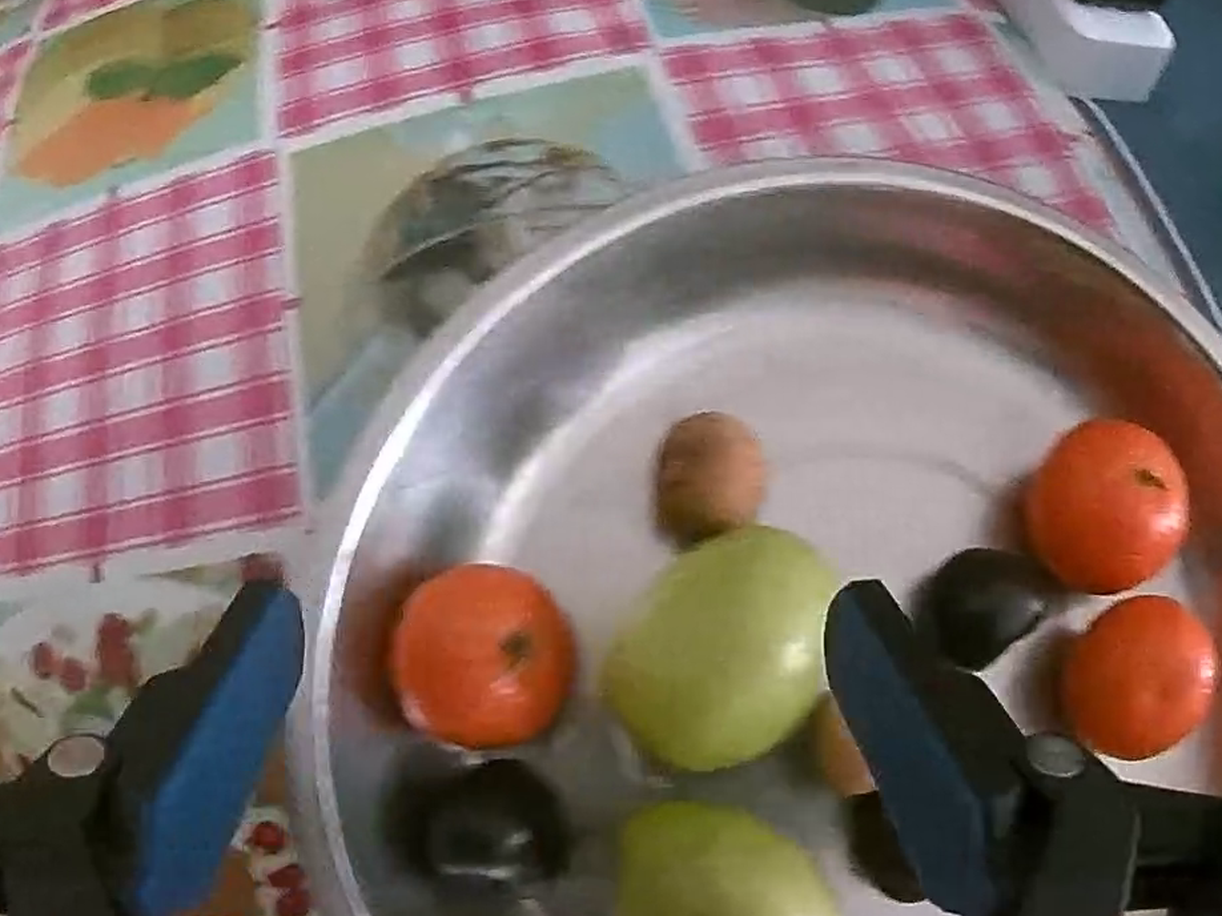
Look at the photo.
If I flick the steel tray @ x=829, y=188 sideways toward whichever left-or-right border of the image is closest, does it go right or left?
Right
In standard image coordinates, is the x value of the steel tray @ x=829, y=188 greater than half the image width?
Yes
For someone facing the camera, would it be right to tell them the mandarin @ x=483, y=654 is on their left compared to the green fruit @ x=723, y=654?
No
